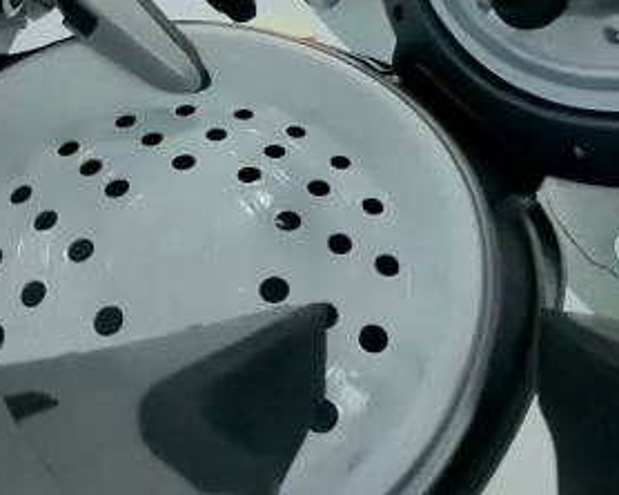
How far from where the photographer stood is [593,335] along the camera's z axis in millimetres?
60

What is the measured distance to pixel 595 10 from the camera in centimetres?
7.2

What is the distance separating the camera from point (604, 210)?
54.96 inches

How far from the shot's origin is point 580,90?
89 millimetres

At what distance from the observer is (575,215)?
4.528ft
